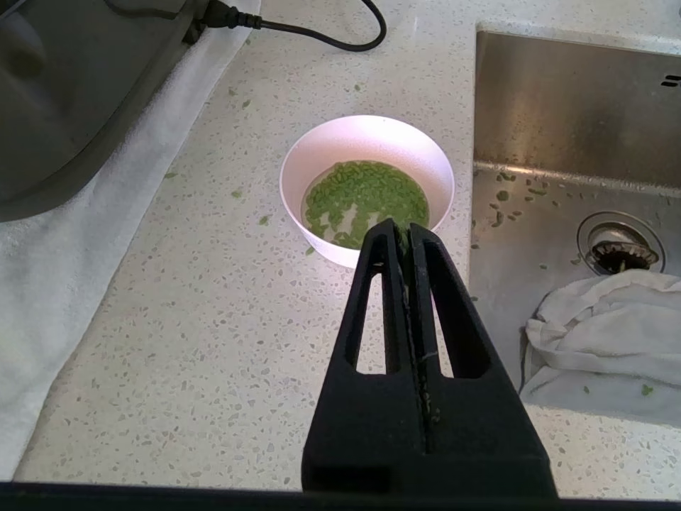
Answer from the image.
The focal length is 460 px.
**Question:** The spot at pixel (240,482) from the spot at pixel (133,50), distance (inches)? Roughly is fine. Digits only.
**Answer:** 11

**Question:** Depth estimate for the spot at pixel (582,173), please. In inches, please. Roughly is fine. Digits only.
**Answer:** 25

**Question:** camera to the spot at pixel (240,482) distance pls
In inches, please. Roughly is fine. Digits only.
**Answer:** 11

**Question:** the camera and the spot at pixel (645,371) more than 27 inches apart?
**Answer:** no

**Question:** the depth at the spot at pixel (528,331) (inches)? Roughly is fine. Digits only.
**Answer:** 21

**Question:** Quick sanity check: the spot at pixel (142,408) more than 6 inches out from the camera?
**Answer:** yes

**Question:** the depth at the spot at pixel (270,442) (inches)? Roughly is fine. Digits only.
**Answer:** 11

